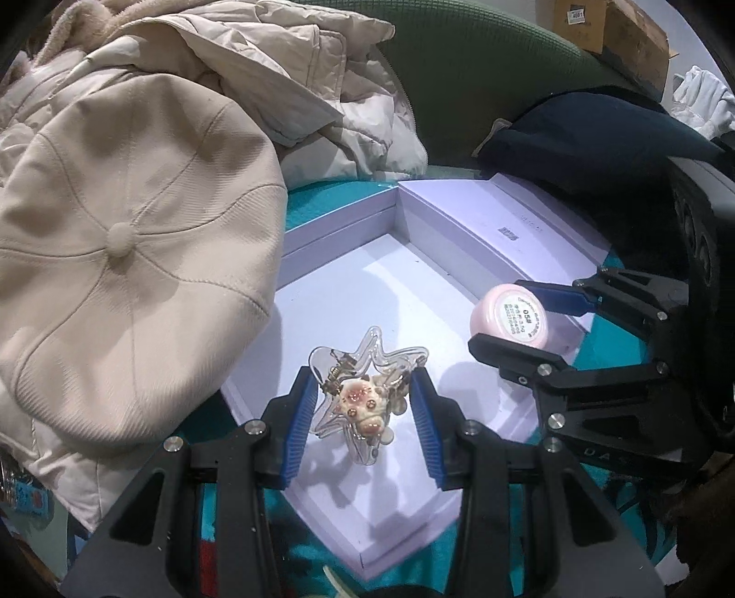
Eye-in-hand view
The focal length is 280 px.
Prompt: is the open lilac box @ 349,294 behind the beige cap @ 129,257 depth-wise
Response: Yes

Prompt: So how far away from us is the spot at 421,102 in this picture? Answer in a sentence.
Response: The camera sees the spot at 421,102 at a depth of 38.1 cm.

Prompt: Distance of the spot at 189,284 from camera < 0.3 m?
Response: Yes

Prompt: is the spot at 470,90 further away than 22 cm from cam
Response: Yes

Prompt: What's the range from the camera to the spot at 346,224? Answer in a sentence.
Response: The spot at 346,224 appears at a camera distance of 25.8 cm.

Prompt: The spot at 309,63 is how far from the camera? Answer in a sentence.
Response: The distance from the camera to the spot at 309,63 is 27.0 cm.

